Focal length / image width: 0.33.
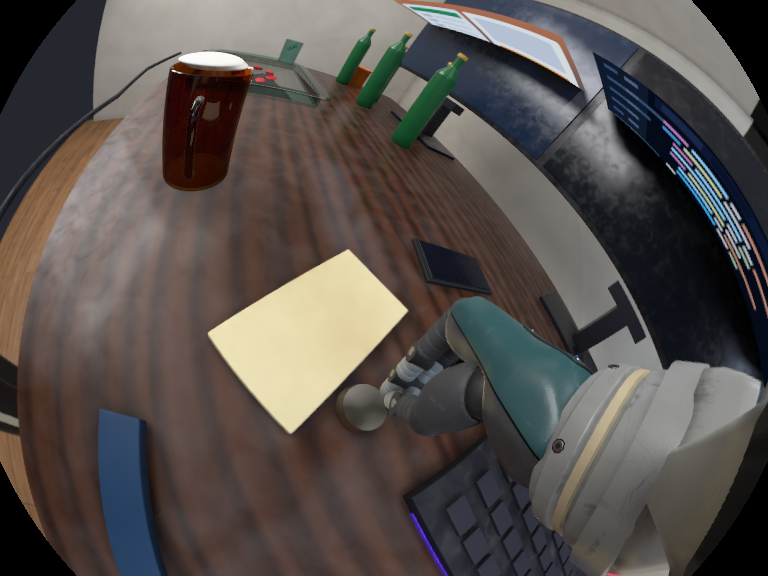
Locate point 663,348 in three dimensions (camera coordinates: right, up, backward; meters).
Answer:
(0.740, -0.160, -0.361)

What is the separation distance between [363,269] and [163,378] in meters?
0.250

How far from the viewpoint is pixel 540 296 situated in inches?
24.91

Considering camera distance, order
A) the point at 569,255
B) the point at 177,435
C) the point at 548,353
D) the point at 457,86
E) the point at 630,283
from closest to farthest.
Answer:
the point at 548,353
the point at 177,435
the point at 630,283
the point at 457,86
the point at 569,255

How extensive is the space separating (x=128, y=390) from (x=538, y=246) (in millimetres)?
1763

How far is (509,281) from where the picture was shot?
0.558 meters

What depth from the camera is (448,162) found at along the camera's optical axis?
924 millimetres

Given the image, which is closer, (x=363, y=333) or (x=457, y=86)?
(x=363, y=333)

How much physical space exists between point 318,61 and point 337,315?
7.989 feet

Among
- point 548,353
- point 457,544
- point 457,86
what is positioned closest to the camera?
point 548,353

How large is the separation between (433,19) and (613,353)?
2.019m

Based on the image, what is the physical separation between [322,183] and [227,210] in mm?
177

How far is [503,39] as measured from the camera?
516 mm

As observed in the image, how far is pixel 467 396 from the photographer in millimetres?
88

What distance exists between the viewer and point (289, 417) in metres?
0.177

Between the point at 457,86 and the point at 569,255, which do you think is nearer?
the point at 457,86

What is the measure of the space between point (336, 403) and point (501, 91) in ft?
3.447

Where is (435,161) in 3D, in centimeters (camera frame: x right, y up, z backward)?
(18.6, 45.6, -82.6)

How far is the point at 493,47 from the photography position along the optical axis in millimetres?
622

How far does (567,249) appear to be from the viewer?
123.0 centimetres

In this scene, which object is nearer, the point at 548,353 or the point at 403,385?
the point at 548,353

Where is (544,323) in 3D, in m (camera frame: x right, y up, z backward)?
(0.406, -0.090, -0.550)

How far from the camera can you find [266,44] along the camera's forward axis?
1207 millimetres
